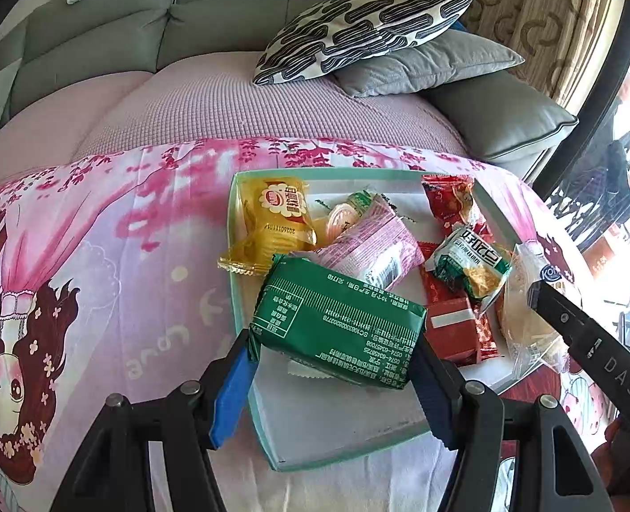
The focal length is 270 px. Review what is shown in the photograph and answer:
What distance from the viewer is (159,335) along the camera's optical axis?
0.537 ft

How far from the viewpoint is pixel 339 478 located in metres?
0.125

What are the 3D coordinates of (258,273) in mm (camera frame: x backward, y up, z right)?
(-170, -11, -36)

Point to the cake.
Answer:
[526, 314]

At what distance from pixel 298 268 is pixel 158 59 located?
948 millimetres

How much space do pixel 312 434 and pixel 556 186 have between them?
1.138m

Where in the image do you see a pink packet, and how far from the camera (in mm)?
(370, 243), 158 mm

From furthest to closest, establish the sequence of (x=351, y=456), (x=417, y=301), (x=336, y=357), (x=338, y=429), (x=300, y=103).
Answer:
(x=300, y=103) > (x=417, y=301) > (x=338, y=429) > (x=351, y=456) > (x=336, y=357)

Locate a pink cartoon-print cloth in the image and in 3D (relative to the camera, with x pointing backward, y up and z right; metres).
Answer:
(108, 247), at (-0.197, 0.009, -0.188)

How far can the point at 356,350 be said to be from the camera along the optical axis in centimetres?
9.8

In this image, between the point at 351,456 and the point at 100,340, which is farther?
the point at 100,340

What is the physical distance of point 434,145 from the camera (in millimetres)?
418

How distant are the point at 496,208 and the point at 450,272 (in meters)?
0.150

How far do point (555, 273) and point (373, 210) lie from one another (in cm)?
13.7

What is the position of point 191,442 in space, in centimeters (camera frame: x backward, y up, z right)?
(-5.1, -4.6, -3.1)

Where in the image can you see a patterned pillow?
(362,15)

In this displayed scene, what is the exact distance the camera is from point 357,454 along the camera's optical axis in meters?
0.118

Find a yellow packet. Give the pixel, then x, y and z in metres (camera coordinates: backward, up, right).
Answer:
[275,220], at (-0.173, 0.022, -0.026)

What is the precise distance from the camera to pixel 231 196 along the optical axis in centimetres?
21.2

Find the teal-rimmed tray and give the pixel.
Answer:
(331, 457)

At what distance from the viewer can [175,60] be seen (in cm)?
61.2

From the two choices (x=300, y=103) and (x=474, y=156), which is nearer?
(x=300, y=103)

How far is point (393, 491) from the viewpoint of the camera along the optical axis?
120 millimetres
